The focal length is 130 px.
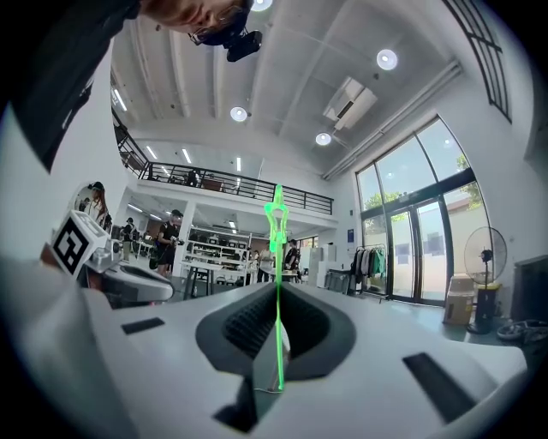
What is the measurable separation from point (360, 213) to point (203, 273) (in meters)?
6.09

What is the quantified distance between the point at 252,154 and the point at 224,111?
231.4 cm

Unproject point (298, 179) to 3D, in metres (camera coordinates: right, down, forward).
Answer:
(0.880, -1.642, 5.577)

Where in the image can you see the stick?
[277, 292]

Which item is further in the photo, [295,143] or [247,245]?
[295,143]

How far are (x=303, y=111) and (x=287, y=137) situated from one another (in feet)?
4.75

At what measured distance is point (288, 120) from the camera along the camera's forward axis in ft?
14.98

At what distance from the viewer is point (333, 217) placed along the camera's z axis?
5.03 metres

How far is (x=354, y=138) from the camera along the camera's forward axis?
4.26 m

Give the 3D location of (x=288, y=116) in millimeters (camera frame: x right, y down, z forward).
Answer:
(373, -3945, 4322)

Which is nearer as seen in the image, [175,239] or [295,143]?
[175,239]

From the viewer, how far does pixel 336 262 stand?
4620 mm

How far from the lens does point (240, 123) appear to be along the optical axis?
5000 mm

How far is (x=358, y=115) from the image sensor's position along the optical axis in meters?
3.12

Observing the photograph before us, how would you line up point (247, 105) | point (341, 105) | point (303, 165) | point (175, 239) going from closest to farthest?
point (175, 239) → point (341, 105) → point (247, 105) → point (303, 165)

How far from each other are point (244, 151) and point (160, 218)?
724.6 centimetres

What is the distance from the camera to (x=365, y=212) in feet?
13.53

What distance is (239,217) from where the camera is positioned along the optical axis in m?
5.61
